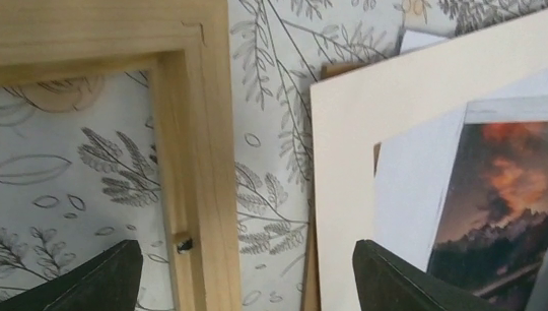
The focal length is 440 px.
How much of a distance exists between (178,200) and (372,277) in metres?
0.07

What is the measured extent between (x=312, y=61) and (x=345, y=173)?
0.05m

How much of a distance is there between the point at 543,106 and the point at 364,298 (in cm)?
24.3

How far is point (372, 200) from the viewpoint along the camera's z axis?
0.716 feet

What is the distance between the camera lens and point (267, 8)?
0.511 ft

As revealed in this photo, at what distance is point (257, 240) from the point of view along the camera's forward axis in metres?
0.18

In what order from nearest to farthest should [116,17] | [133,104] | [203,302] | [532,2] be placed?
[116,17] → [133,104] → [203,302] → [532,2]

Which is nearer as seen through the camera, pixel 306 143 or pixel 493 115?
pixel 306 143

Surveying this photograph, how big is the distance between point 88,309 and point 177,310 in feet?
0.23

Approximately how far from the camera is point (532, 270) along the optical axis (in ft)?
1.29

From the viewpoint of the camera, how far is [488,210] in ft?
0.99

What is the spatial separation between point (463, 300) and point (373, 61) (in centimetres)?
12.8

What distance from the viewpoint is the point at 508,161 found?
0.981 ft

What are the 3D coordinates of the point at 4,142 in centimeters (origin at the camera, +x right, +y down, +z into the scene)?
(-7.3, -0.4, 11.6)

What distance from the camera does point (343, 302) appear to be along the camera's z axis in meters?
0.23

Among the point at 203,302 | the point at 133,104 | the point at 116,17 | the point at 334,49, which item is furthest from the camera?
the point at 334,49

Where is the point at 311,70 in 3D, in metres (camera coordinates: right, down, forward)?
(0.014, -0.033, 0.176)

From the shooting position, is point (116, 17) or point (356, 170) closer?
point (116, 17)

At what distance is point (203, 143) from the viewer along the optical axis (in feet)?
0.46

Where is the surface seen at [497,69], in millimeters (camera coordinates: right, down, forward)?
(127, -48, 256)

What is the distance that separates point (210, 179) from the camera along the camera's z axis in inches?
5.69

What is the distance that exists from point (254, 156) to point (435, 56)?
0.356ft
